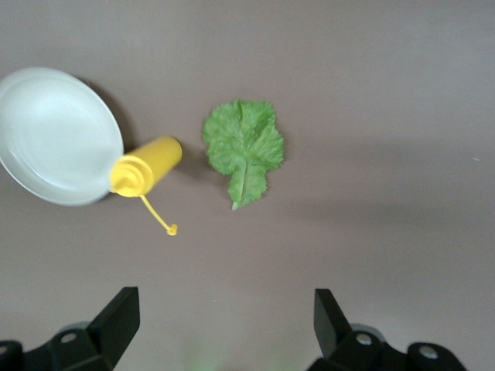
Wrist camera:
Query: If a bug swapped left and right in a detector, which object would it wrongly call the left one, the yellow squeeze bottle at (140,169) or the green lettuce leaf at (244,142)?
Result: the green lettuce leaf
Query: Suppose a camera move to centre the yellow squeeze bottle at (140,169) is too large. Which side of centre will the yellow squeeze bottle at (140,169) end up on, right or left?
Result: right
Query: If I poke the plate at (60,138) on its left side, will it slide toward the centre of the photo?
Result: yes
